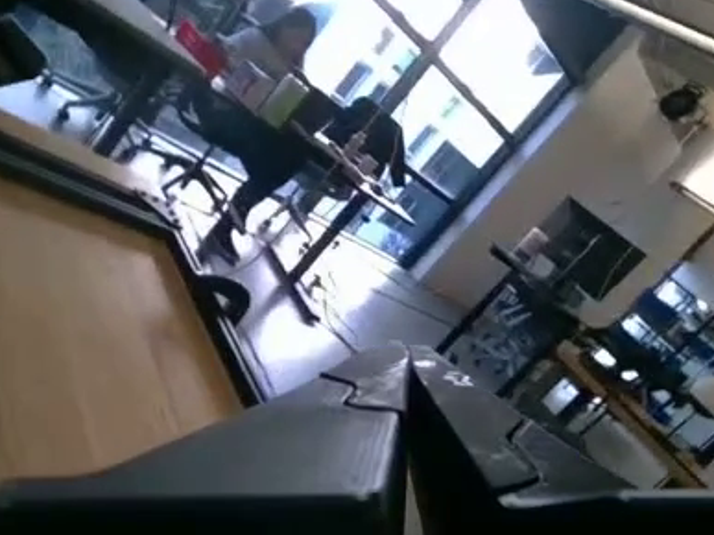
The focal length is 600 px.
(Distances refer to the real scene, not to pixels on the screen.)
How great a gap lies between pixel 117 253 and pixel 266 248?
291.9 cm

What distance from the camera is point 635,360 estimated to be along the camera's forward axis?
3.377 meters

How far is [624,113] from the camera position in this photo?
17.136 feet

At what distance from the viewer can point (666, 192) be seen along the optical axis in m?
5.428

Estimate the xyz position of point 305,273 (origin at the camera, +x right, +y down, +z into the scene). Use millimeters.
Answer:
(-325, 40, 3781)

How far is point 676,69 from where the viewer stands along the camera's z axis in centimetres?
483.9

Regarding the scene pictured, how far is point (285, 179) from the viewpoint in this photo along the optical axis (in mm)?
3081

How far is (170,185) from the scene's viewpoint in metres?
3.315

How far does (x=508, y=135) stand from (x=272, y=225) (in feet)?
8.388

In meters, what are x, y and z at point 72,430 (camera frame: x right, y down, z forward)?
(-0.209, 0.120, 0.439)

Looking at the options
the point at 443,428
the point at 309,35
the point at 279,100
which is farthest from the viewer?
the point at 309,35

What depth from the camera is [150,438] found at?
49.0 centimetres

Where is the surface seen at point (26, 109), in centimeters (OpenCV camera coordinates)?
(-154.2, -73.6, 276.4)

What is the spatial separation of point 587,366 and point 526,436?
11.298 feet

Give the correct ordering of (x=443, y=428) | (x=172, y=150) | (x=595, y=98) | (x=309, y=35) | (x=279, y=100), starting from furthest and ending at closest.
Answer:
1. (x=595, y=98)
2. (x=172, y=150)
3. (x=309, y=35)
4. (x=279, y=100)
5. (x=443, y=428)

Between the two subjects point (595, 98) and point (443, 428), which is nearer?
point (443, 428)

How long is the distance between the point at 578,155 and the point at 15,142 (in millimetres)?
5255

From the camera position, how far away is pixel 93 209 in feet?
2.377

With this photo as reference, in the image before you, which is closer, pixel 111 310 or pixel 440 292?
pixel 111 310

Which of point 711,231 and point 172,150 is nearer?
point 172,150

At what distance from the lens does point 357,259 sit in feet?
16.435

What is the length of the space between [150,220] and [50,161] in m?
0.137

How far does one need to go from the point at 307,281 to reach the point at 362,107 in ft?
3.650
